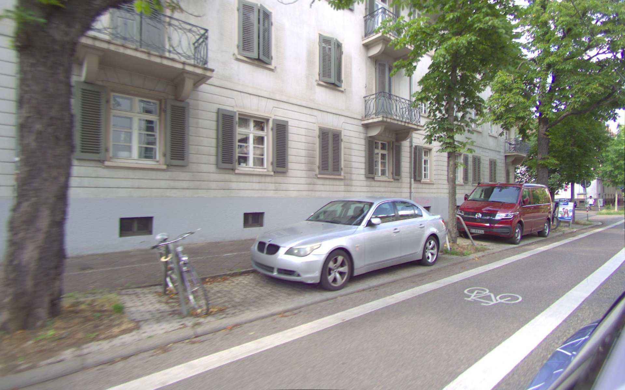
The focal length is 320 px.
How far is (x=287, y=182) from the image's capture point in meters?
10.9

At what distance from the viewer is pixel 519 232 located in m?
10.3

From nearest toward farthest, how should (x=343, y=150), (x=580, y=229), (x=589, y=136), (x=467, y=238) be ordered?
(x=467, y=238), (x=343, y=150), (x=580, y=229), (x=589, y=136)

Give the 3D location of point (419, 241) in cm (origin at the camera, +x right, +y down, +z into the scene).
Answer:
(230, 101, 669)

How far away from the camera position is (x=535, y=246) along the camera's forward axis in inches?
400

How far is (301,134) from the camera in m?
11.3

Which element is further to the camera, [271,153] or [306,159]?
[306,159]

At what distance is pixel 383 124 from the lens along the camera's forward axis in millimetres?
13040

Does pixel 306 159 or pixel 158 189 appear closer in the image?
pixel 158 189

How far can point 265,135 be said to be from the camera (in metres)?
10.6

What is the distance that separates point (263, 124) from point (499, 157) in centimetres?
1865

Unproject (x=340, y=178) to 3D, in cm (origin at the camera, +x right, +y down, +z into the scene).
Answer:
(121, -48, 1243)

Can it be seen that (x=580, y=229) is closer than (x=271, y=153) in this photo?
No

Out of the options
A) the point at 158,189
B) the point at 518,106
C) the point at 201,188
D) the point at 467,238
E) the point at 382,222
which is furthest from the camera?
the point at 518,106

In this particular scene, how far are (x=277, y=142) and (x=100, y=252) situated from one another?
565cm

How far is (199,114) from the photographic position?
354 inches

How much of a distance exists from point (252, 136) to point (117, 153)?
382cm

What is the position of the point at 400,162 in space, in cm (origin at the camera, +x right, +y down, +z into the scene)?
(425, -130, 1492)

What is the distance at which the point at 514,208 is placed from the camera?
10.2 m

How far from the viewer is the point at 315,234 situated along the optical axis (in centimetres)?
526

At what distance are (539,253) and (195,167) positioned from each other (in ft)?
31.8

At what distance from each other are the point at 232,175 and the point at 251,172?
0.62 metres

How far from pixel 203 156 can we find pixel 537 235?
496 inches
